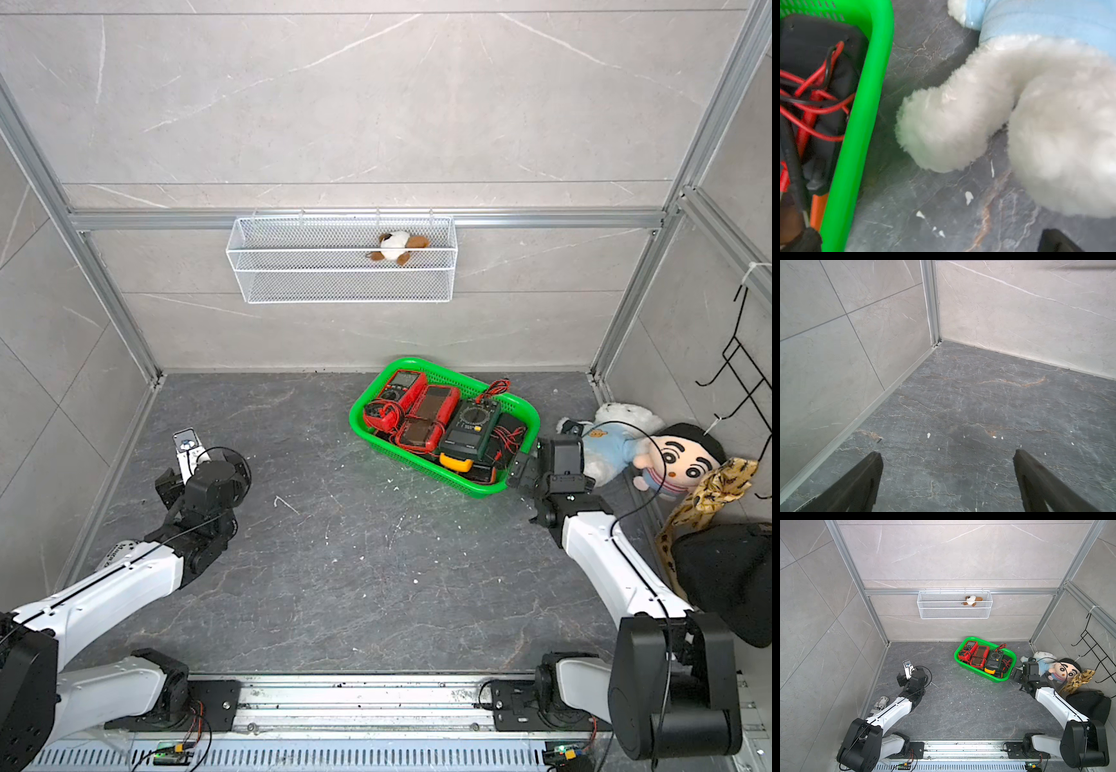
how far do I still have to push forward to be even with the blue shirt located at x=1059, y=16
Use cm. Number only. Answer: 11.9
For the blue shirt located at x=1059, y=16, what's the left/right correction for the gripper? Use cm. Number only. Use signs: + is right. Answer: 9.1
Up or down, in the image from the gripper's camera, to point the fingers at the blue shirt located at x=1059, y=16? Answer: up
